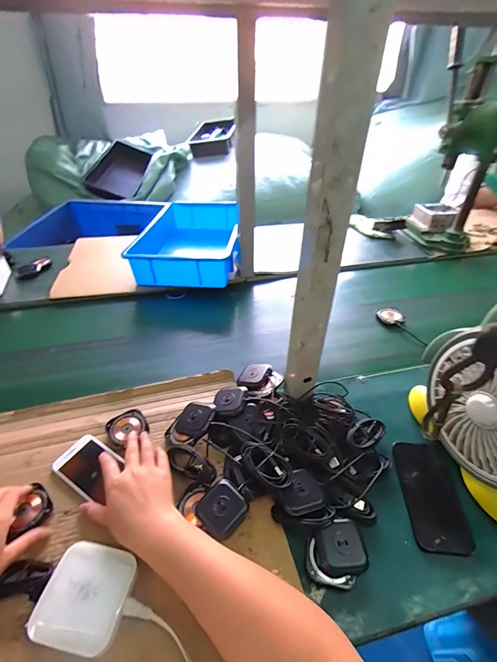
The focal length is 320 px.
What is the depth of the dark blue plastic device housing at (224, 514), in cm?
42.6
